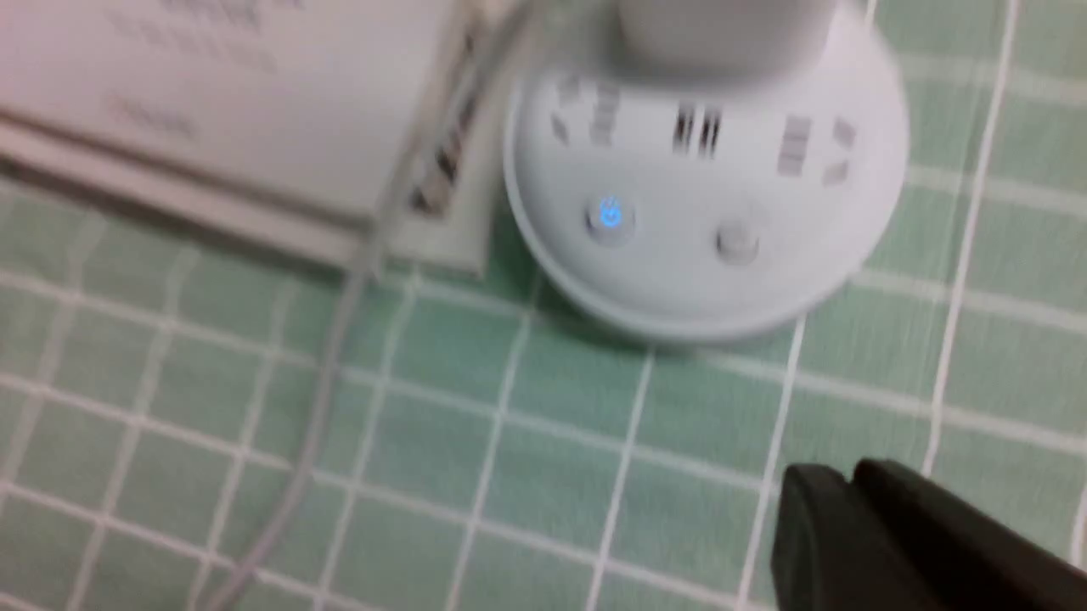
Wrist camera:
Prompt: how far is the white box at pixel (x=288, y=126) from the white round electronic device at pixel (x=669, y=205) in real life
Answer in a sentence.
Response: From the white round electronic device at pixel (x=669, y=205) to the white box at pixel (x=288, y=126) it is 5.5 inches.

